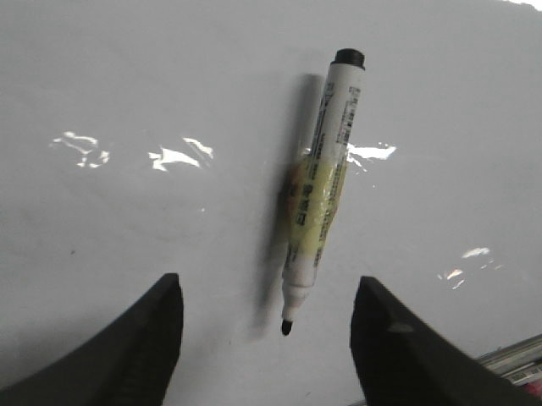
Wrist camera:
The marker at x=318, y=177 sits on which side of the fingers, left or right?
Going by the photo, right.
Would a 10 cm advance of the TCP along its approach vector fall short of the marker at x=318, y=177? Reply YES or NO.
NO
